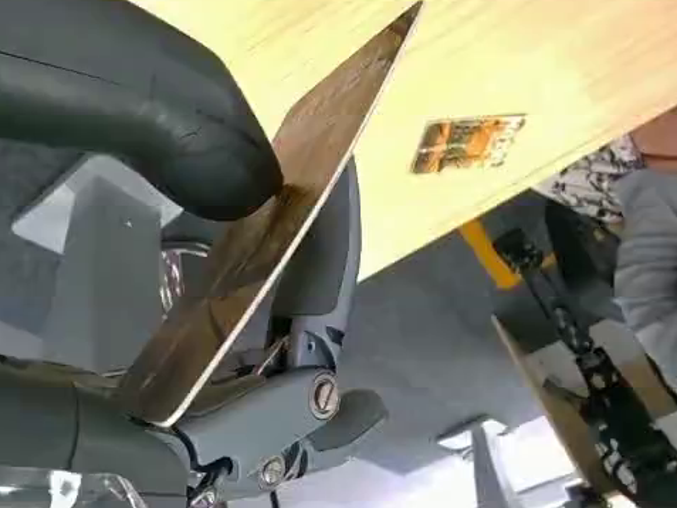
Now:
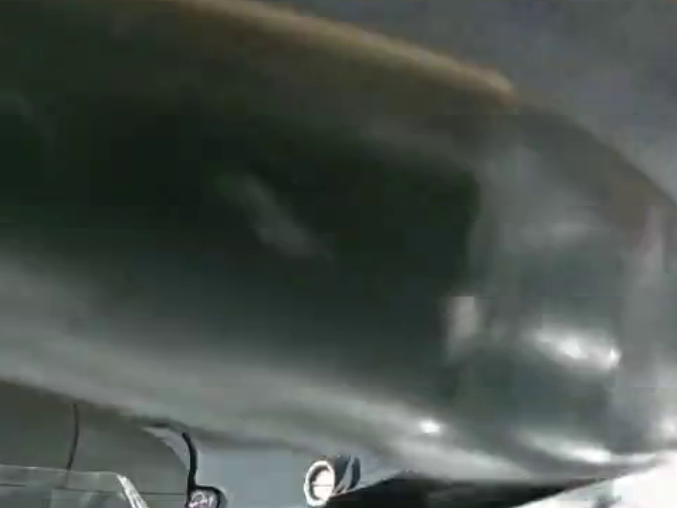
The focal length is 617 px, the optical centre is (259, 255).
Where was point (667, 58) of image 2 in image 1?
[454, 296]
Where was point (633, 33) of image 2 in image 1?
[431, 270]
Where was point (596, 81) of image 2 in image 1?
[397, 298]
